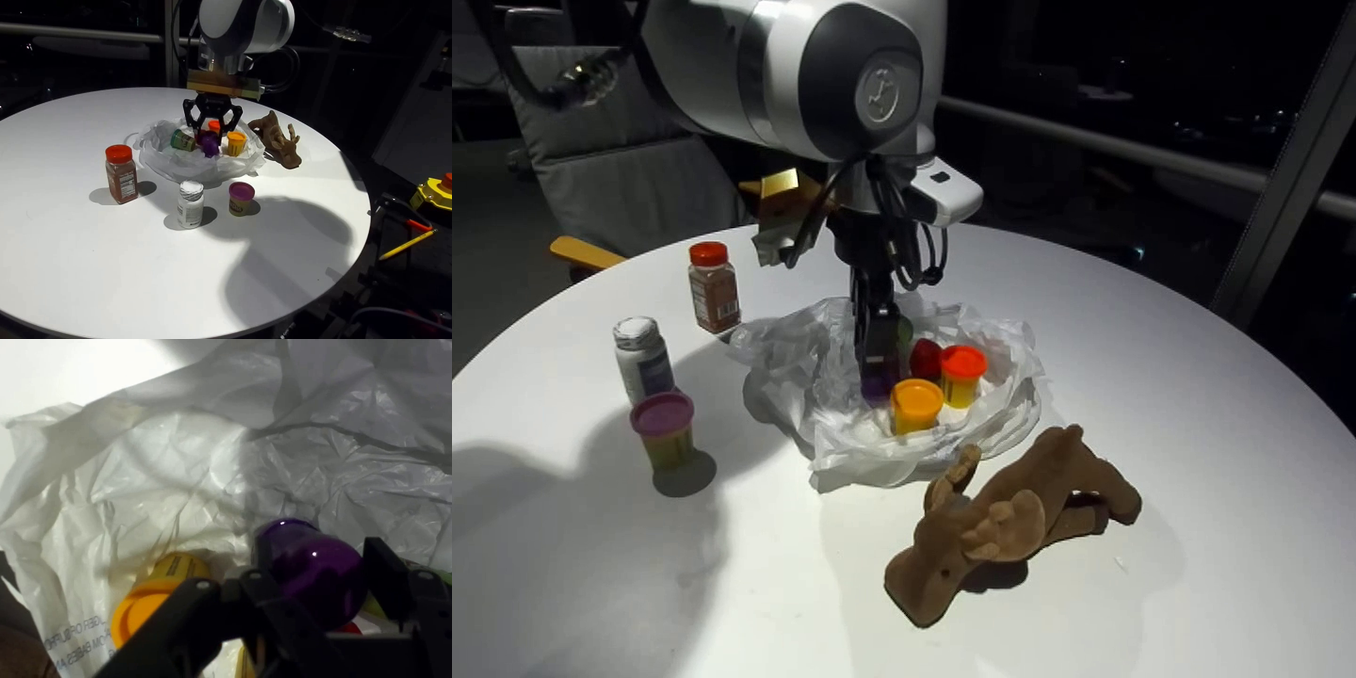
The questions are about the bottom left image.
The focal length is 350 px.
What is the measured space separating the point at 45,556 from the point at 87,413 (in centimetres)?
7.2

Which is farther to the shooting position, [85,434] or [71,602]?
[71,602]

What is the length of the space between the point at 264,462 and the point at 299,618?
116 millimetres

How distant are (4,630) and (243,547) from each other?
15.2 cm

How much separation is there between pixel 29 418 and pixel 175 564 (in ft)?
0.32

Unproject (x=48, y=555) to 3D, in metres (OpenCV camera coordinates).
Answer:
(-0.086, 0.023, 0.177)

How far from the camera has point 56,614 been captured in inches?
7.19

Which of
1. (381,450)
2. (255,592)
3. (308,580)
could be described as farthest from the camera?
(381,450)

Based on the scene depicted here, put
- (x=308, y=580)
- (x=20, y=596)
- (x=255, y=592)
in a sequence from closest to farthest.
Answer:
1. (x=255, y=592)
2. (x=308, y=580)
3. (x=20, y=596)

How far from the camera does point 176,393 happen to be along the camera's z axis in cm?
15.2

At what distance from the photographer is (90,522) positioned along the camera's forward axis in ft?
0.59

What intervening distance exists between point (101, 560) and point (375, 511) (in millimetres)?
156

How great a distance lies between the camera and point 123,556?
191 millimetres

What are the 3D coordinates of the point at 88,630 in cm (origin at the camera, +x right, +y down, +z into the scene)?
(-7.4, 6.6, 19.5)

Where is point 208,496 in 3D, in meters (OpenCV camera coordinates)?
(-0.010, -0.007, 0.199)

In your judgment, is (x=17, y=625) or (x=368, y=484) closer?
(x=368, y=484)

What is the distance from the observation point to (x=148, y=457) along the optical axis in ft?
0.59

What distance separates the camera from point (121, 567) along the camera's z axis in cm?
19.1

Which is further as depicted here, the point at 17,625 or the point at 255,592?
the point at 17,625

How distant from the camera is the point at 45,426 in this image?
154 millimetres

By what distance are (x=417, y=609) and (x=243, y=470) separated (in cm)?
12.1

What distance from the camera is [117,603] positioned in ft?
0.63

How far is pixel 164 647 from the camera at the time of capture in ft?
0.30
